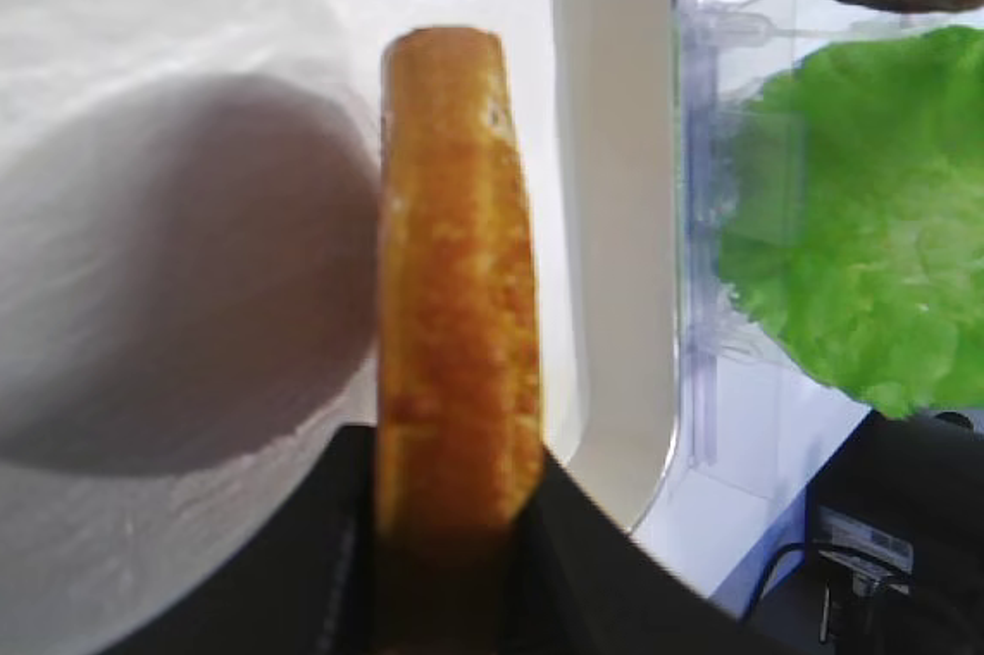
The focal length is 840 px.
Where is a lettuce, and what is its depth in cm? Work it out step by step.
Pixel: (852, 237)
Endpoints: (851, 43), (851, 393)
Span in pixels = 393 − 43 = 350 px
Real span ≈ 10.2 cm
Depth = focal length × real span / span in pixels = 840 × 10.2 / 350 = 24.5 cm
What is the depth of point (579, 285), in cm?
22.5
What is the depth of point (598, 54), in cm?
19.0
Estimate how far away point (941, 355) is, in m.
0.24
